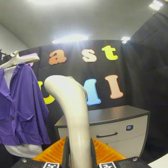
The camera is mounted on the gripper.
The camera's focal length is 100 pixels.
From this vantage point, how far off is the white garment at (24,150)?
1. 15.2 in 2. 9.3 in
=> 1.
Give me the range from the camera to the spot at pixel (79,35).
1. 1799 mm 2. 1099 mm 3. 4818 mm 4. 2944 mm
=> 4.
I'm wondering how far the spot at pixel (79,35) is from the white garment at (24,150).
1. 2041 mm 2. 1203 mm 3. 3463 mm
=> 3.
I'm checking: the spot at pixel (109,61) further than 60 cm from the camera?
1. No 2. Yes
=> 2.
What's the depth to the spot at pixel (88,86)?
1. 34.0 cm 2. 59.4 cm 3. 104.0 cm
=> 3.
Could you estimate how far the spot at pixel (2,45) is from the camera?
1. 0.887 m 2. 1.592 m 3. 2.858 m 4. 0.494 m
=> 2.
